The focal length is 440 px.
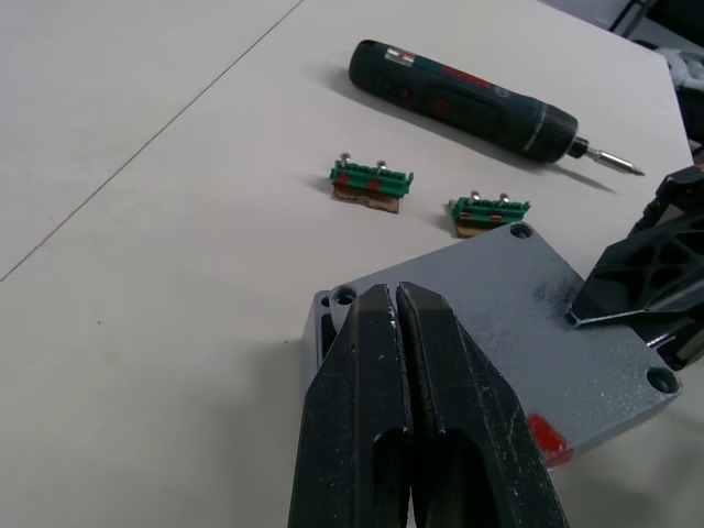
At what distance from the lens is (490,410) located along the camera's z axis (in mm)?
60

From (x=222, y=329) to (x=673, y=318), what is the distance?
0.553 ft

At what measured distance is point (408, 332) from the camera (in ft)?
0.249

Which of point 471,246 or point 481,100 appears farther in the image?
point 481,100

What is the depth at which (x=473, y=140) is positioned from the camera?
1.054 ft

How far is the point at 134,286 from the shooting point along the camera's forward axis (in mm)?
198

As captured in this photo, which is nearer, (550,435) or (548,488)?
(548,488)

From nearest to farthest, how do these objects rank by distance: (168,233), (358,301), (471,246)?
1. (358,301)
2. (471,246)
3. (168,233)

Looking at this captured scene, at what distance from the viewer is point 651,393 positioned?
11.1cm

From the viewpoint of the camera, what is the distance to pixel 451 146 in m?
0.310

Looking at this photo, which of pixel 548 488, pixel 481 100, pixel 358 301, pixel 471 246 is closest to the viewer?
pixel 548 488

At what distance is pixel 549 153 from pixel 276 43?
0.754 feet

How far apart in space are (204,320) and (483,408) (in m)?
0.159

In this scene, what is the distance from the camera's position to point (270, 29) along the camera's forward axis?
14.42 inches

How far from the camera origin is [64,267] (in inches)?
7.66

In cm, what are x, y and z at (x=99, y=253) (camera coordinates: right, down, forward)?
(-11.9, -0.4, 20.3)

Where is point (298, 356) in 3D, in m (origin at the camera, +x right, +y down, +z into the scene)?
(-0.024, 0.042, 0.194)

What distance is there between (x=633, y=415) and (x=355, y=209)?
17.7 centimetres

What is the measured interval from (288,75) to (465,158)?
14.7 centimetres

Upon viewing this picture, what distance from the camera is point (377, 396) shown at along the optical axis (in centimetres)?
6.1

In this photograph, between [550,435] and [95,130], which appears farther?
[95,130]

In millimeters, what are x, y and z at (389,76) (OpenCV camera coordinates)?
(27, -132, 307)

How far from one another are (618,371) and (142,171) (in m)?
0.239
